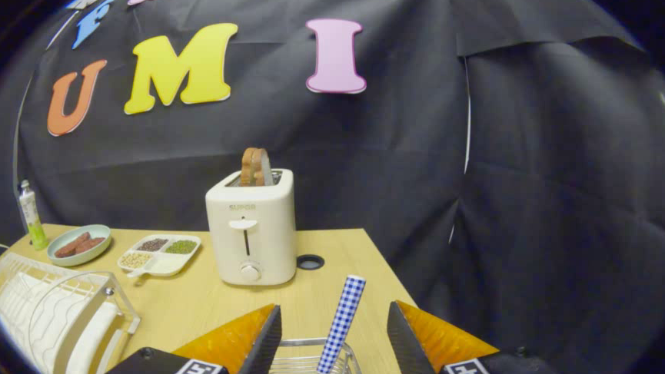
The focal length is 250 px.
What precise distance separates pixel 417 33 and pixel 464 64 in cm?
20.8

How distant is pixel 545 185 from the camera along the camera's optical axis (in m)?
0.41

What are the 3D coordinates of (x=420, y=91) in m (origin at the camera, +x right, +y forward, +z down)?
(0.270, 0.691, -0.350)

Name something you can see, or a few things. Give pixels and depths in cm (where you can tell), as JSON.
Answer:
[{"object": "white plate", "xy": [91, 347]}, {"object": "dish rack", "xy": [56, 312]}, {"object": "checked-handled spoon", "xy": [330, 359], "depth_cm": 10.7}, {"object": "toaster", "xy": [251, 227], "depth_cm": 30.7}]

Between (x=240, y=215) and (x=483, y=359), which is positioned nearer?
(x=483, y=359)

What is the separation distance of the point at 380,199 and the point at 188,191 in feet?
1.83

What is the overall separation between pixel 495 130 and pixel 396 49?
41.1 cm

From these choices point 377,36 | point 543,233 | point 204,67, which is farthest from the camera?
point 377,36

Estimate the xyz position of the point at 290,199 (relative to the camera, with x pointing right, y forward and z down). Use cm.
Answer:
(-6.2, 36.8, 2.0)

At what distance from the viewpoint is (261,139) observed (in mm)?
629

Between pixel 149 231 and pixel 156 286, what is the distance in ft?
1.13

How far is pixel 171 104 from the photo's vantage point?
0.55m

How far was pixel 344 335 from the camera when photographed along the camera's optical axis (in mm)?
115

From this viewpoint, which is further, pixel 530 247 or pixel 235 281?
pixel 530 247

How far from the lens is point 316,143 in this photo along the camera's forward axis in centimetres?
66.6

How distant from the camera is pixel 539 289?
1.233 feet

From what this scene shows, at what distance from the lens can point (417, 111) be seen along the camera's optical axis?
0.70 metres

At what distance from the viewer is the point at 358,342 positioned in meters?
0.23
